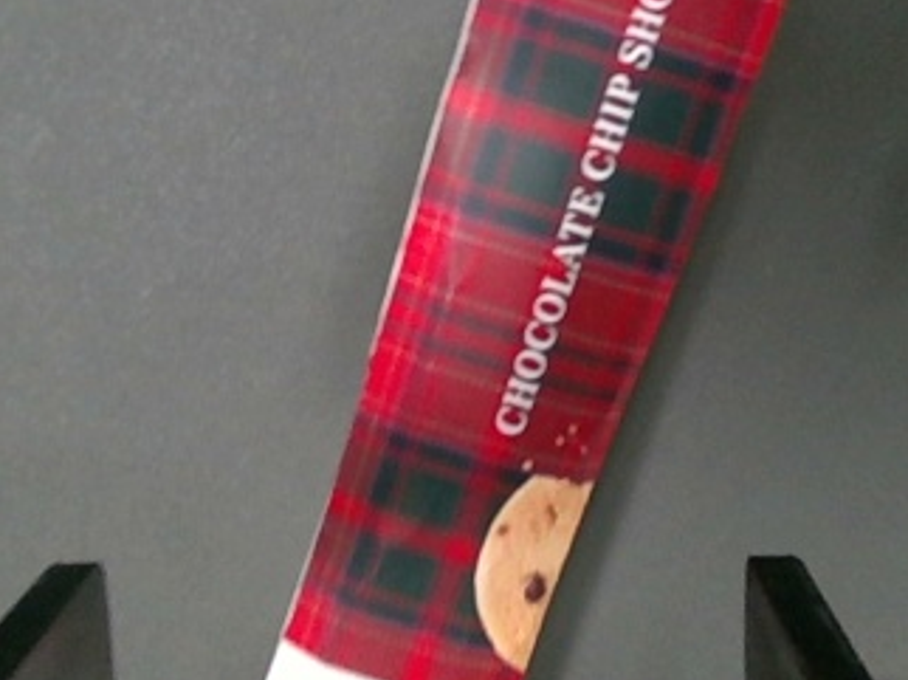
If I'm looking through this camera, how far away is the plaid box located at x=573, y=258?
roughly 15.0 centimetres
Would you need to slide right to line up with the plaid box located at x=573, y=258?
yes
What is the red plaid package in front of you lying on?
A plain grey surface
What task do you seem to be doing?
Probably picking up or placing a cookie package
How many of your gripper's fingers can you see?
Two
